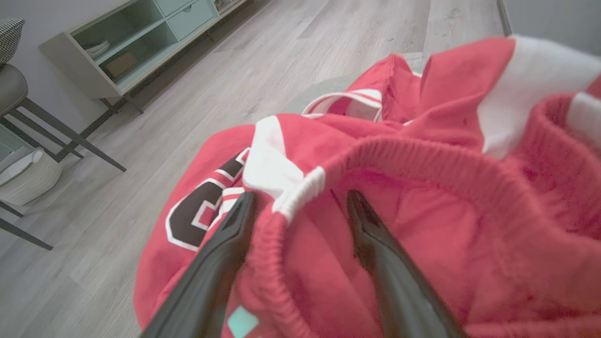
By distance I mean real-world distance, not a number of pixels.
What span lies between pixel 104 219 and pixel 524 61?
1165mm

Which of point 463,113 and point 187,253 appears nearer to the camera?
point 463,113

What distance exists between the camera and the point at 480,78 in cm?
9.3

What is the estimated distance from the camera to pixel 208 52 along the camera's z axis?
1.786 m

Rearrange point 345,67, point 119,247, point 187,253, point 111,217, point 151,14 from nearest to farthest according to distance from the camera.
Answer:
point 187,253
point 119,247
point 111,217
point 345,67
point 151,14

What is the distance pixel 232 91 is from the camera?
1222 mm

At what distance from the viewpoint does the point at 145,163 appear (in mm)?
1026

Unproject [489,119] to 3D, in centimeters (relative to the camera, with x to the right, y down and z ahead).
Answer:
(7.8, -2.5, 9.3)

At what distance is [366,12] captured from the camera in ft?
4.508

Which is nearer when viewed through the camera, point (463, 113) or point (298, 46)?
point (463, 113)

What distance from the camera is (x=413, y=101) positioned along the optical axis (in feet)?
0.546

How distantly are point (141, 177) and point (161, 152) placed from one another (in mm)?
146

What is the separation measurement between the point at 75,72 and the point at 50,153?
0.499m

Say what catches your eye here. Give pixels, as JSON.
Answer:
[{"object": "elastic waistband", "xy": [422, 159]}]

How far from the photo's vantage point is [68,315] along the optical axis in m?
0.632

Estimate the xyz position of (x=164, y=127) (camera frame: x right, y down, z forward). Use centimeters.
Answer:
(-71.9, -27.0, 119.3)

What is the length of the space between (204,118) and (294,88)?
0.469 meters

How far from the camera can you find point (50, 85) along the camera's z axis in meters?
1.249
